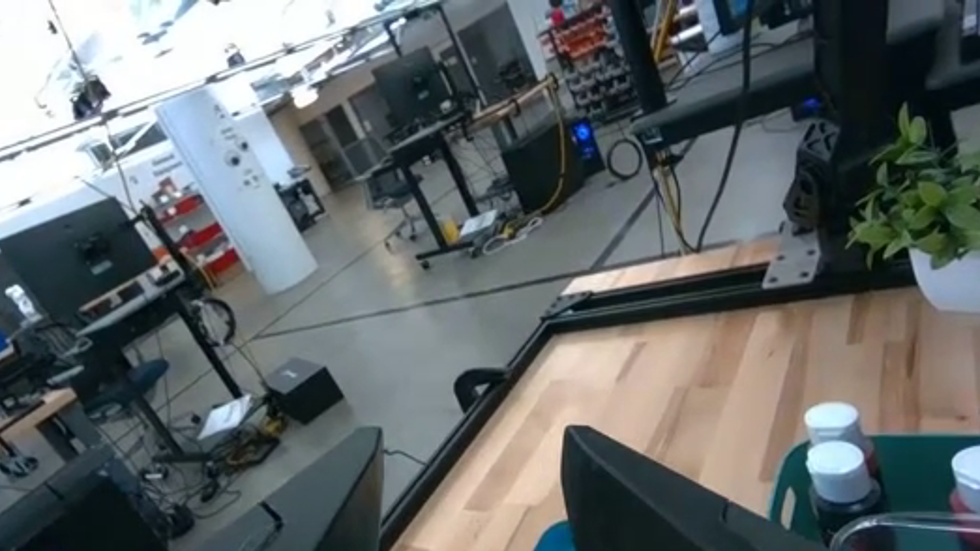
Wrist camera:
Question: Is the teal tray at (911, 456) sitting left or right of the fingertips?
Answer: Right

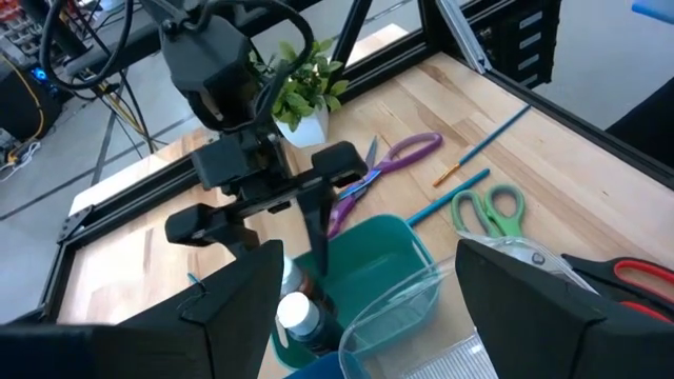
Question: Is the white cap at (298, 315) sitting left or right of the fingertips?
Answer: Left

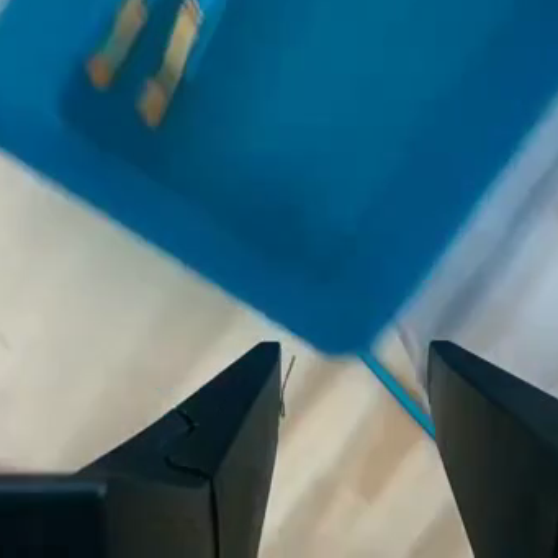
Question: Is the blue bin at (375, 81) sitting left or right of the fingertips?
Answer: Right

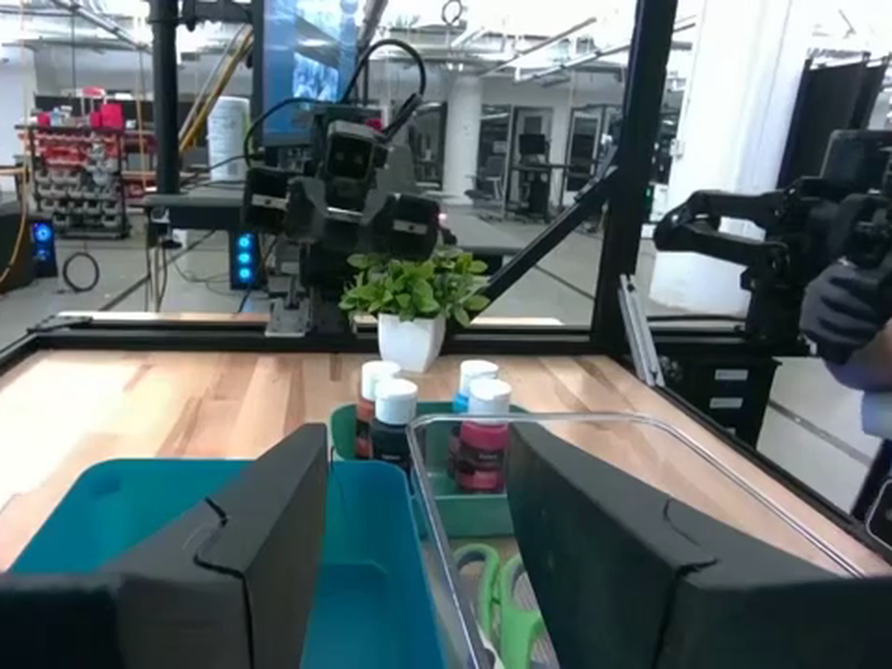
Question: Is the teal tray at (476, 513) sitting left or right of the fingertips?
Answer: Right

